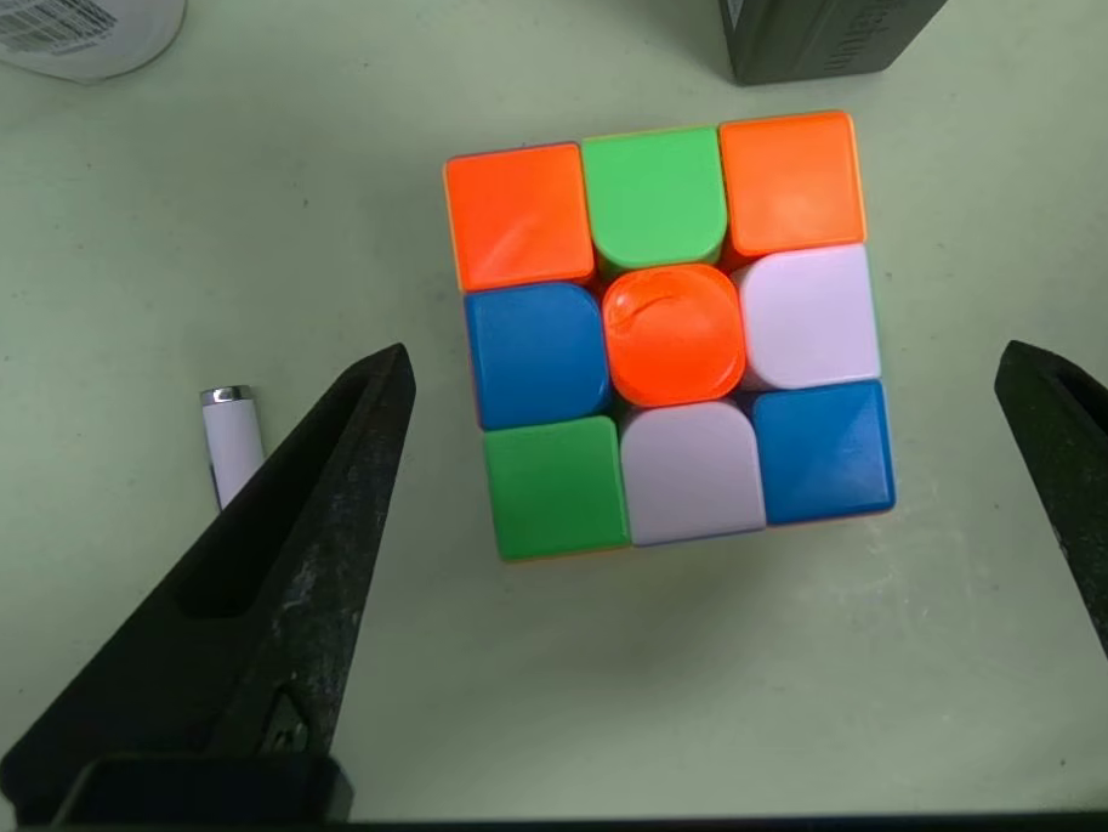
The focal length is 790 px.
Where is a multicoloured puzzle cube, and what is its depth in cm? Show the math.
Position in the image: (674, 329)
Endpoints: (645, 132), (698, 535)
Size in the image = √((698 − 645)² + (535 − 132)²) = 406 px
Physical size ≈ 5.2 cm
Depth = focal length × physical size ÷ size in the image = 790 × 5.2 ÷ 406 = 10.1 cm
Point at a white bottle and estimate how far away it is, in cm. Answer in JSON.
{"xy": [44, 13], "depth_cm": 12.8}
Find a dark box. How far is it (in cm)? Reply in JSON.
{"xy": [831, 13], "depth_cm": 12.8}
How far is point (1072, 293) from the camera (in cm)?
16.1
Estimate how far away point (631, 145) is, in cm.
10.0
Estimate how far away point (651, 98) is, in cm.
15.8
